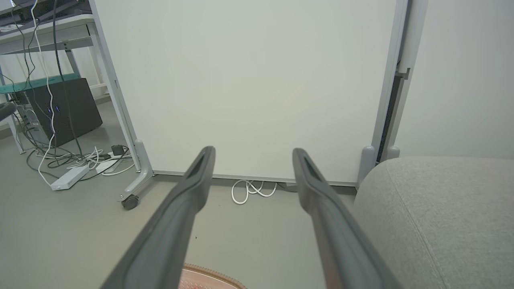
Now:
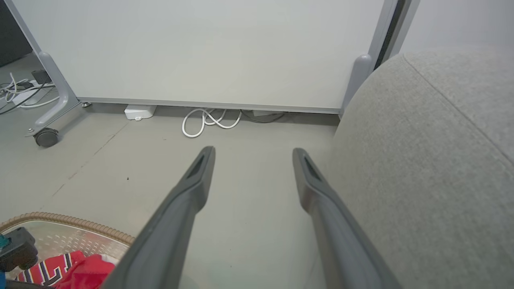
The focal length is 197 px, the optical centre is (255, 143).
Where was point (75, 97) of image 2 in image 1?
[151, 170]
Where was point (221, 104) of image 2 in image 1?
[260, 178]
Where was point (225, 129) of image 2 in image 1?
[265, 197]
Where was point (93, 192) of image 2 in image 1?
hidden
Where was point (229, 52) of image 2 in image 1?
[271, 144]
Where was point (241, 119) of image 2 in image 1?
[277, 189]
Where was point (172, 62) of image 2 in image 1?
[230, 150]
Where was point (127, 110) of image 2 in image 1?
hidden
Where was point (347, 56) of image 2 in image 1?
[356, 147]
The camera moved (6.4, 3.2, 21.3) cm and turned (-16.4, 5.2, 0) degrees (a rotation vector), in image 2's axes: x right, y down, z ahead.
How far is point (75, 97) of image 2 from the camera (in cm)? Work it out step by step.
Match in image 1: (151, 170)
Lens distortion: too large to triangulate
Estimated depth: about 69.6 cm
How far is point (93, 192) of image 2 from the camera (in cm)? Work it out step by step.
Match in image 1: hidden, so can't triangulate
Estimated depth: about 48.8 cm
